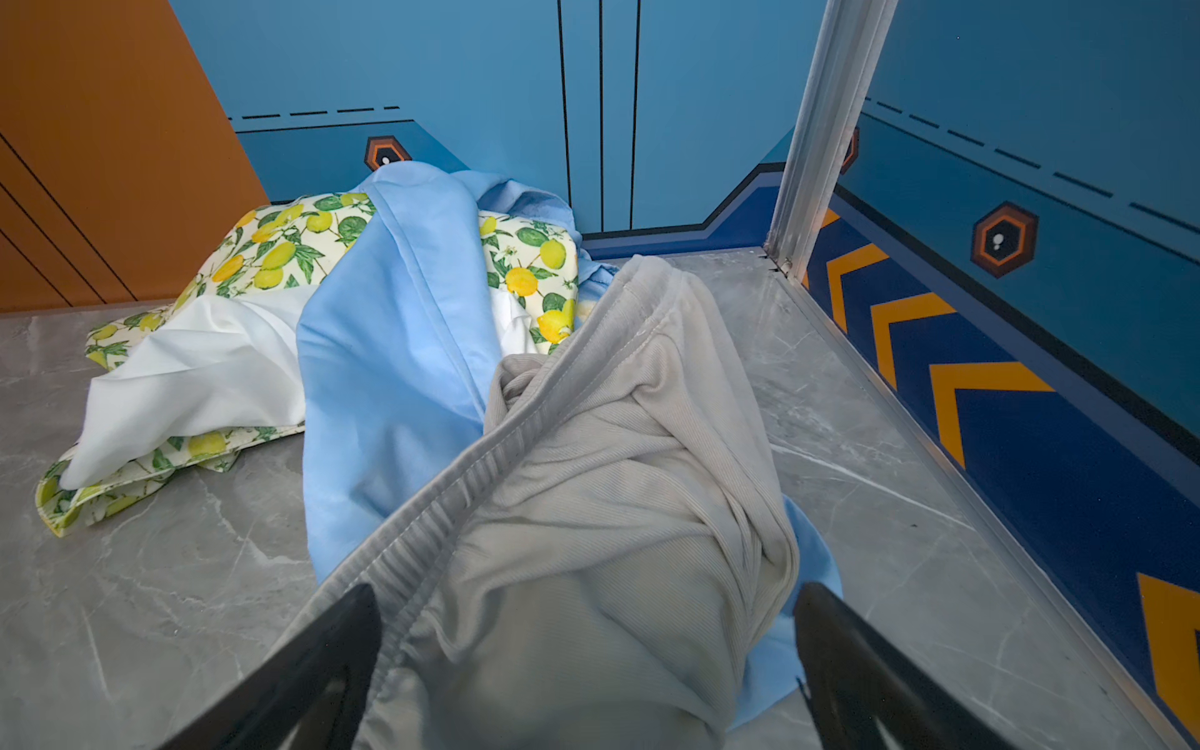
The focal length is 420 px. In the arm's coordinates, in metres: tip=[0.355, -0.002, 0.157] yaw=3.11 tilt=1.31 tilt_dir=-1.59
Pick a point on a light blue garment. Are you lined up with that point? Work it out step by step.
Light blue garment: at (397, 345)
Where the gripper would land if it went straight down: (589, 685)
Offset right in the image ≈ -0.118 m
Offset up in the image ≈ 0.170 m
Image right, in the arm's axes = (cos(yaw), sin(yaw)) = (cos(3.11), sin(3.11)) = (-1.000, 0.032)
Image up, in the arm's axes = (-sin(yaw), cos(yaw)) = (-0.032, -1.000)
Move = offset right × image right + offset up × image up = -0.118 × (-1.000, 0.032) + 0.170 × (-0.032, -1.000) = (0.113, -0.174) m
Target = tip + move = (0.355, -0.002) + (0.113, -0.174) = (0.468, -0.176) m
Distance to move = √(0.113² + (-0.174)²) = 0.207 m
Lined up (within 0.02 m)? 0.207 ≥ 0.02, so no
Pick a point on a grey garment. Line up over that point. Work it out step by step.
Grey garment: at (581, 576)
Where the gripper would land if it went straight down: (589, 685)
Offset right in the image ≈ -0.002 m
Offset up in the image ≈ 0.029 m
Image right, in the arm's axes = (cos(yaw), sin(yaw)) = (cos(3.11), sin(3.11)) = (-1.000, 0.032)
Image up, in the arm's axes = (-sin(yaw), cos(yaw)) = (-0.032, -1.000)
Move = offset right × image right + offset up × image up = -0.002 × (-1.000, 0.032) + 0.029 × (-0.032, -1.000) = (0.001, -0.029) m
Target = tip + move = (0.355, -0.002) + (0.001, -0.029) = (0.356, -0.031) m
Distance to move = √(0.001² + (-0.029)²) = 0.029 m
Lined up already (within 0.02 m)? 0.029 ≥ 0.02, so no
